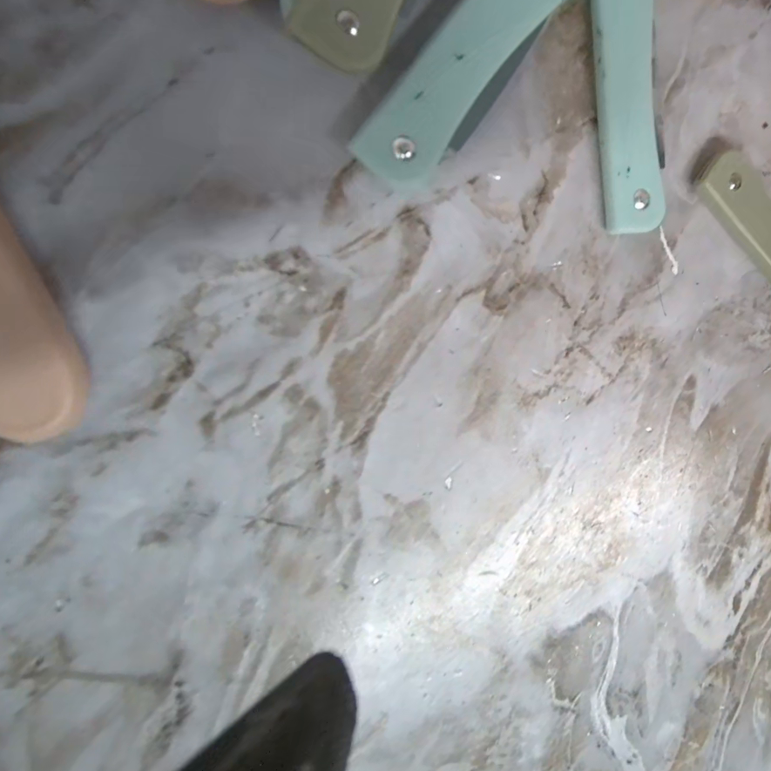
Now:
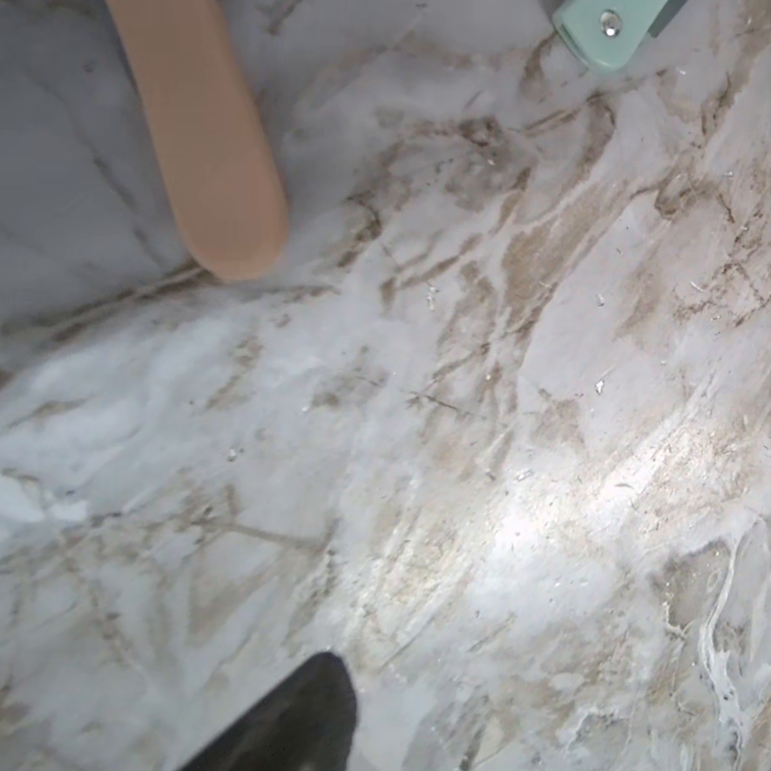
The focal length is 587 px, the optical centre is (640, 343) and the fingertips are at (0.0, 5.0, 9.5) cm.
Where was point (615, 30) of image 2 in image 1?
[410, 153]
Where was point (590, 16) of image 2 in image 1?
[381, 144]
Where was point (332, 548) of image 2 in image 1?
[179, 679]
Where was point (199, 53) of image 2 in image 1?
out of view
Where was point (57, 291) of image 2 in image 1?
out of view
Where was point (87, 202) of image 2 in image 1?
out of view
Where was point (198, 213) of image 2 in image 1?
out of view
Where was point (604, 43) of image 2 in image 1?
[399, 166]
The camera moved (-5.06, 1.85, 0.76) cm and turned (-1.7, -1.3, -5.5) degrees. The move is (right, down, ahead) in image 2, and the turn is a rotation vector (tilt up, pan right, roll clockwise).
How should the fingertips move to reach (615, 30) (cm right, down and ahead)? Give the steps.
In image 1: (410, 153)
Lens distortion: small
Corrected for the turn = (410, 153) rotated by (1.7, 1.3, 5.5) degrees = (443, 115)
Parallax in x = 443 - 615 = -172 px
Pixels from centre = 443 - 640 = -197 px
Depth = (focal length * move right - pixels from centre * move ahead) / parallax = (587 * (-5.06) - (-197) * 0.76) / (-172) = (-2970.22 - (-149.72)) / (-172) = -2820.5 / (-172) = 16.4 cm
Right of the camera: about -0.7 cm
Down from the camera: about -8.2 cm
From the fingertips = (right, down, depth) - fingertips = (-0.7, -8.2, 16.4) - (0.0, 5.0, 9.5) = (-0.7, -13.2, 6.9) cm
Between the fingers? no
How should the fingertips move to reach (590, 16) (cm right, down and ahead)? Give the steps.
In image 1: (381, 144)
Lens distortion: small
Corrected for the turn = (381, 144) rotated by (1.7, 1.3, 5.5) degrees = (415, 103)
Parallax in x = 415 - 590 = -175 px
Pixels from centre = 415 - 640 = -225 px
Depth = (focal length * move right - pixels from centre * move ahead) / parallax = (587 * (-5.06) - (-225) * 0.76) / (-175) = (-2970.22 - (-171)) / (-175) = -2799.22 / (-175) = 16.0 cm
Right of the camera: about -1.4 cm
Down from the camera: about -8.4 cm
From the fingertips = (right, down, depth) - fingertips = (-1.4, -8.4, 16.0) - (0.0, 5.0, 9.5) = (-1.4, -13.4, 6.5) cm
Between the fingers? no
